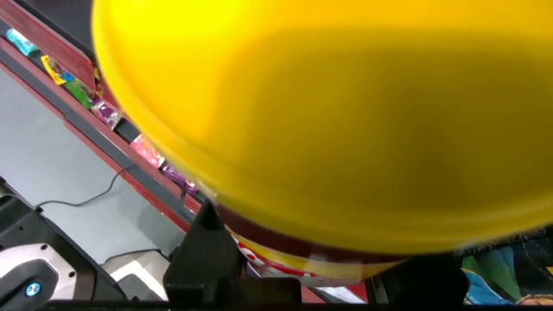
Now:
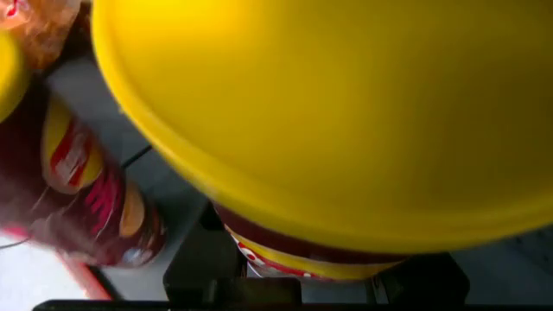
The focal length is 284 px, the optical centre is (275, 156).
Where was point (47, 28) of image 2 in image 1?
out of view
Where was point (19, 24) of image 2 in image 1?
out of view
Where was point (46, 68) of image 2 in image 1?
out of view
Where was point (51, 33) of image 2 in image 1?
out of view
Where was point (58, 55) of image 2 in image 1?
out of view
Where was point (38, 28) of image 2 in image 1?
out of view
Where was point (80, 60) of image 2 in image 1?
out of view
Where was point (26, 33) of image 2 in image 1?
out of view
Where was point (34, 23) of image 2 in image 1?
out of view
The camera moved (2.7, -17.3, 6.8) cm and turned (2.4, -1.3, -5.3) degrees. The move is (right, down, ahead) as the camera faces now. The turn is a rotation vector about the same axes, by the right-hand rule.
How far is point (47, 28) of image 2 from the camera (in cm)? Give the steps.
Same point in image 1: out of view, so can't triangulate
Depth: about 33.9 cm
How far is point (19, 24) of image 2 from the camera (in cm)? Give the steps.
Same point in image 1: out of view, so can't triangulate
Depth: about 32.5 cm
